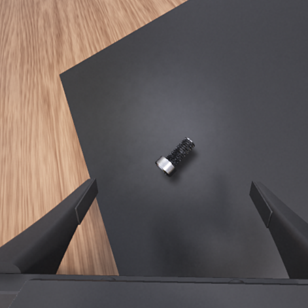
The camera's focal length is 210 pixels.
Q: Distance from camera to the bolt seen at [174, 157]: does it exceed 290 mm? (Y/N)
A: N
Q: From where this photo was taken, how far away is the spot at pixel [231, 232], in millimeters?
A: 153 mm
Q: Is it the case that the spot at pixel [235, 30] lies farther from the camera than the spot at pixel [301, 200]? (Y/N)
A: Y
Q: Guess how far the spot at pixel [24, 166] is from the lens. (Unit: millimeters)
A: 257 mm
